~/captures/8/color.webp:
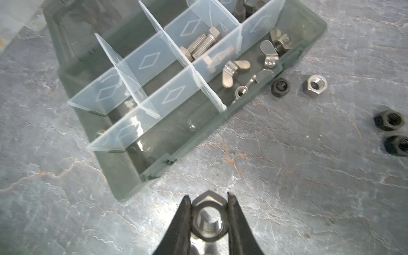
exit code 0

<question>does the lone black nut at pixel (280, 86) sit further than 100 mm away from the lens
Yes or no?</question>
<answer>yes</answer>
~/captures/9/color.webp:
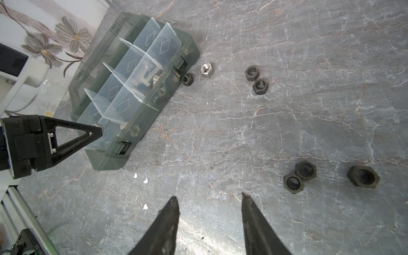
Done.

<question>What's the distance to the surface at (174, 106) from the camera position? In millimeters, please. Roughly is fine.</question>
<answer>297 mm</answer>
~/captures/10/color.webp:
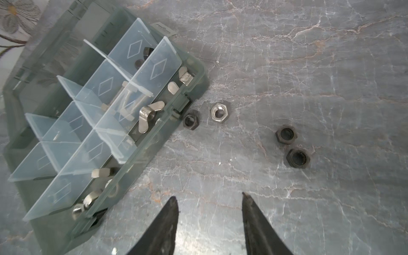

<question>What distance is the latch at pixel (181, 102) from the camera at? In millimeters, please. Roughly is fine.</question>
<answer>183 mm</answer>
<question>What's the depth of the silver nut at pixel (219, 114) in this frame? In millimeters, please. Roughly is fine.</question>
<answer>211 mm</answer>
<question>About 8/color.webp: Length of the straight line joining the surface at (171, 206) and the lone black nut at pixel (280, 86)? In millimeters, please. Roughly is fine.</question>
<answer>213 mm</answer>
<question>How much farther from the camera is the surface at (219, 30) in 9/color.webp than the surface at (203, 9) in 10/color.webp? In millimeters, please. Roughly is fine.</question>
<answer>50 mm</answer>
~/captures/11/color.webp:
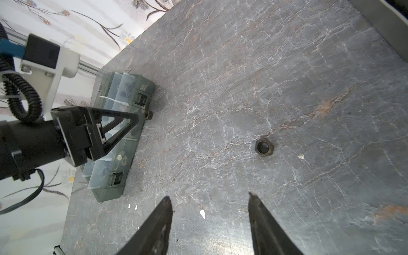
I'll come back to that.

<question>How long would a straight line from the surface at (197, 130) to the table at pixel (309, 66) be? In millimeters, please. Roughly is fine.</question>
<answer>188 mm</answer>
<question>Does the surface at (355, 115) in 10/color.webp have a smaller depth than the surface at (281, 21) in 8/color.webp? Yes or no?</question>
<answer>yes</answer>
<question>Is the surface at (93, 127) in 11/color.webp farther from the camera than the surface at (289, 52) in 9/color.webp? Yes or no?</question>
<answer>no</answer>
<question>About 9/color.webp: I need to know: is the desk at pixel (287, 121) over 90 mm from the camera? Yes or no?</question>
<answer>yes</answer>
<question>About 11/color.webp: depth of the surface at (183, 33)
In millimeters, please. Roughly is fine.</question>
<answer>354 mm</answer>
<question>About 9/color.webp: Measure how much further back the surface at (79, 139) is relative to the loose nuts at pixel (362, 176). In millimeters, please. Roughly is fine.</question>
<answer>92 mm</answer>
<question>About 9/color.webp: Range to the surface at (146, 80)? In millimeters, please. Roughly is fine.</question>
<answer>313 mm</answer>
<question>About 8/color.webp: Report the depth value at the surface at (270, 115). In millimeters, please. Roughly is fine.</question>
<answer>198 mm</answer>
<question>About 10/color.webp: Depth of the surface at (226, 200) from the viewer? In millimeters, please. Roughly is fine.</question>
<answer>186 mm</answer>
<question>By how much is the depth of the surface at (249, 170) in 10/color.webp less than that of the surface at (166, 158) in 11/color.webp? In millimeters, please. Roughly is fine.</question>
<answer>114 mm</answer>
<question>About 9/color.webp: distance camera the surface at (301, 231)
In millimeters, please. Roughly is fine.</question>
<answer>169 mm</answer>
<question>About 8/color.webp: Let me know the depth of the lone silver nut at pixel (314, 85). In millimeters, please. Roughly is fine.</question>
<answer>194 mm</answer>
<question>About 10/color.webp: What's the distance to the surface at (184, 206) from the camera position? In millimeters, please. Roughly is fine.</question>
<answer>197 mm</answer>
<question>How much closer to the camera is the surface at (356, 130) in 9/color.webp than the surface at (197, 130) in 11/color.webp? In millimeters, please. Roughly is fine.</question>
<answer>91 mm</answer>
